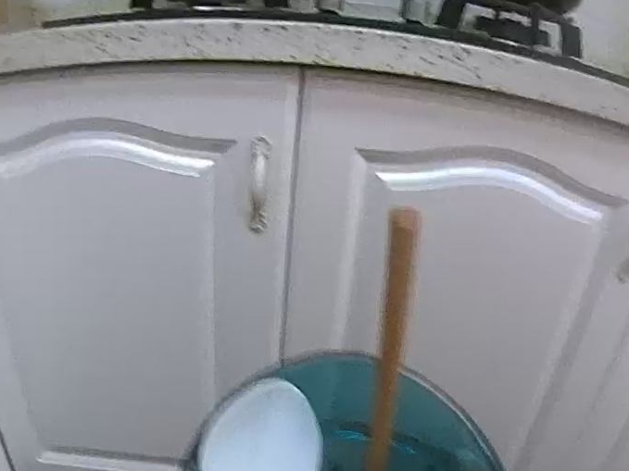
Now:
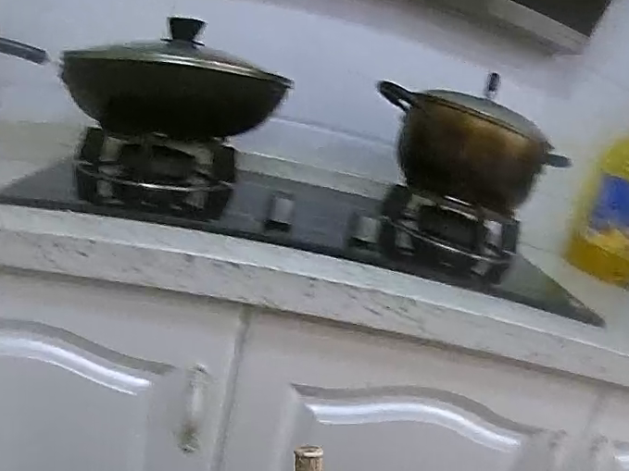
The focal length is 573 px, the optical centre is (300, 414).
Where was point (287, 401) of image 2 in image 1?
[355, 169]
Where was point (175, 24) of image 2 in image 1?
out of view
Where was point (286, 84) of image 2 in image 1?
out of view
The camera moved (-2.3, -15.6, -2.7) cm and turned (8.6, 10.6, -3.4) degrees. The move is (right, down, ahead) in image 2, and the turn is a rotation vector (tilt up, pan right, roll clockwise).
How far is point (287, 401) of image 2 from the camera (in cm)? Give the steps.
In image 1: (355, 169)
Lens distortion: too large to triangulate
Depth by eye ~ 61.8 cm
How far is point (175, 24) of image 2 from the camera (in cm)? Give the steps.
In image 1: out of view, so can't triangulate
Depth by eye ~ 62.8 cm
